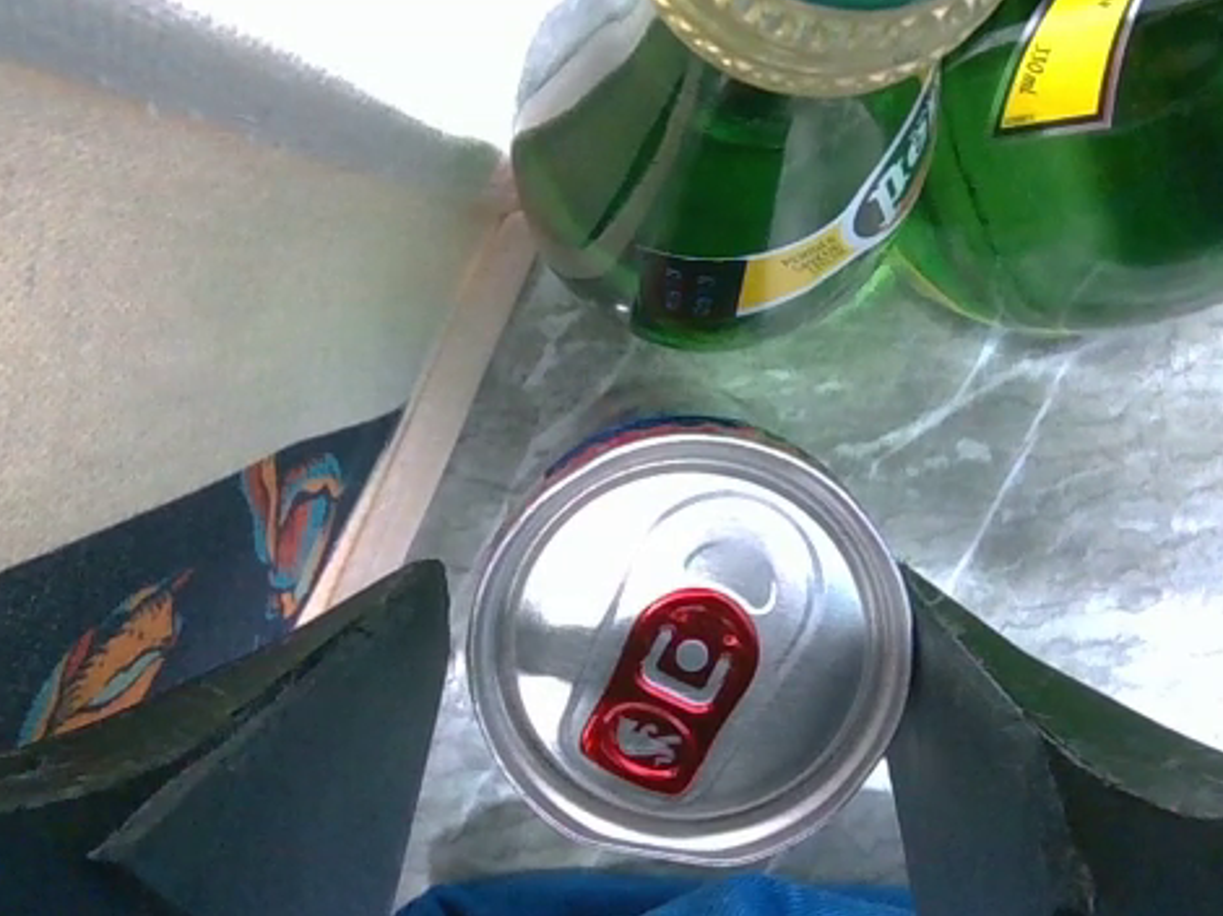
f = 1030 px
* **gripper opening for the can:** 51 millimetres
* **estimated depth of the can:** 118 millimetres
